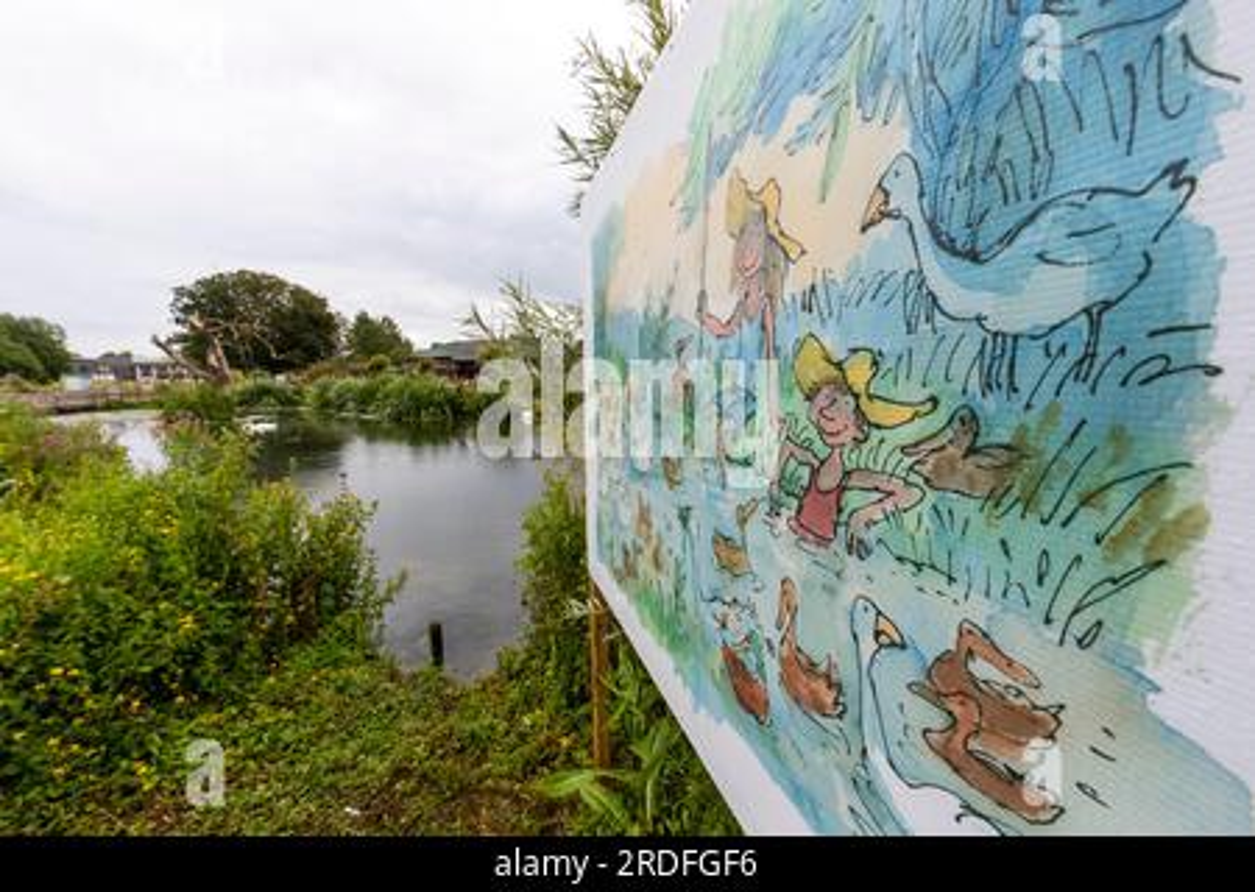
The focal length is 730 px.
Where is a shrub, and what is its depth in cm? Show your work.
Location: (559, 589)
Edges: (550, 472), (564, 706)
Span in pixels = √((564 − 550)² + (706 − 472)²) = 234 px
Actual span ≈ 120.0 cm
Depth = focal length × actual span / span in pixels = 730 × 120.0 / 234 = 374.4 cm
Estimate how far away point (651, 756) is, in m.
2.549
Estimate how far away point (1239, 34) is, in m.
0.881
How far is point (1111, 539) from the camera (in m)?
0.955
